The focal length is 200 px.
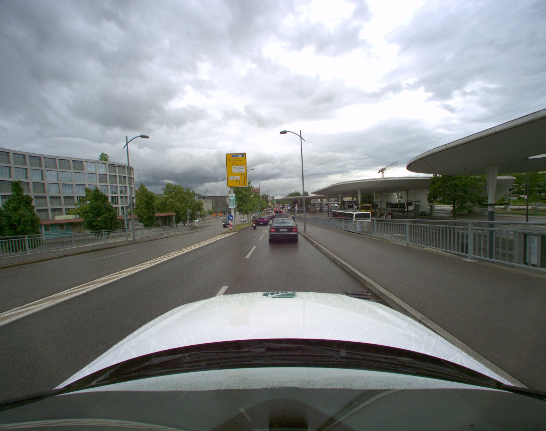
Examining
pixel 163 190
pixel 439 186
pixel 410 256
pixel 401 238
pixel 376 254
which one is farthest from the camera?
pixel 163 190

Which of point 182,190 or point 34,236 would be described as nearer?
point 34,236

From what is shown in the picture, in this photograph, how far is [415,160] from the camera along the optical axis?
15.3 meters

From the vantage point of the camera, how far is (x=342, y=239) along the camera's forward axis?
10.4m

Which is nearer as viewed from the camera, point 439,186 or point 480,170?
point 480,170

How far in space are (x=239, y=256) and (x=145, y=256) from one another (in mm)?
4595

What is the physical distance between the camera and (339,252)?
730cm

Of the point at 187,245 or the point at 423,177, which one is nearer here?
the point at 187,245

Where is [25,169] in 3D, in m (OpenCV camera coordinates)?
(-67.34, -11.85, 54.70)

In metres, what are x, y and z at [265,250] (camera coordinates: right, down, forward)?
(-0.52, 1.56, 9.01)

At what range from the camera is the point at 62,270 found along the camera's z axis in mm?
6869

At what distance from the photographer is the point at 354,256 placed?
21.2ft

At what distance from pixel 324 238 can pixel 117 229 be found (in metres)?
18.0

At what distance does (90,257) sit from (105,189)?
7678cm

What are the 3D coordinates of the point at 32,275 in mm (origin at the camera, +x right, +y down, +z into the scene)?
(-7741, 1925, 6486)

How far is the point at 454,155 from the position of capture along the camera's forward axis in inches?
500

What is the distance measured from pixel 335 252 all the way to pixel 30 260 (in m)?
13.5

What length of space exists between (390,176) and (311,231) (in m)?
20.1

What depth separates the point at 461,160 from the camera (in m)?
13.3

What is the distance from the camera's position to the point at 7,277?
6.34 m

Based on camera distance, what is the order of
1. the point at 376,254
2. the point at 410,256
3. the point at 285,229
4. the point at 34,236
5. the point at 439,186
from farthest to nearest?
the point at 439,186 > the point at 34,236 > the point at 285,229 > the point at 376,254 > the point at 410,256

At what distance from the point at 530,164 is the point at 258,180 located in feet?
79.8

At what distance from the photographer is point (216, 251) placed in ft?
29.8
